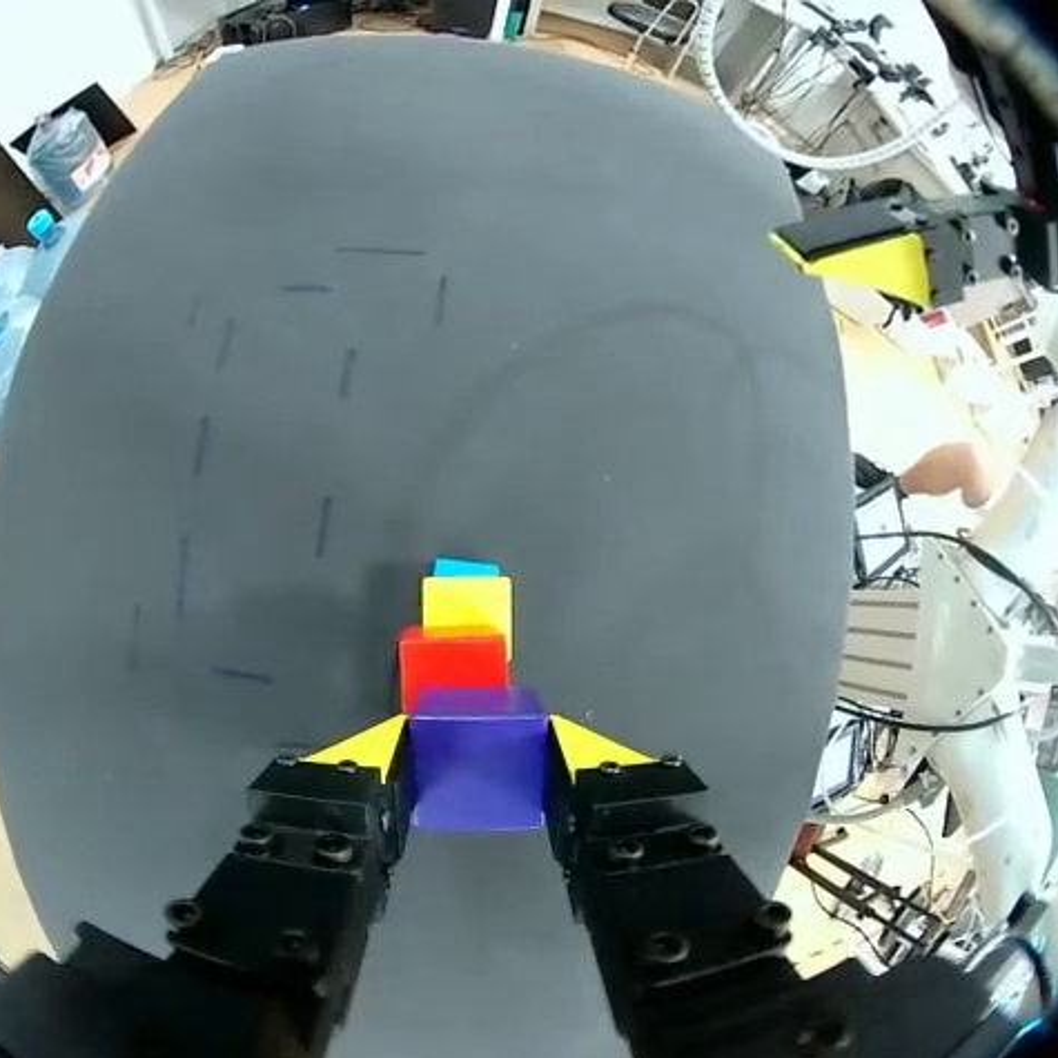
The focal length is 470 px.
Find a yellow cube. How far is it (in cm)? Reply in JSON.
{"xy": [451, 600], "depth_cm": 16.1}
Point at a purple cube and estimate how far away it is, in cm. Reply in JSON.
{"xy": [477, 736], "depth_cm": 10.2}
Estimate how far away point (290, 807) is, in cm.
6.4
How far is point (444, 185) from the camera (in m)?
0.265
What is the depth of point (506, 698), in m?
0.119
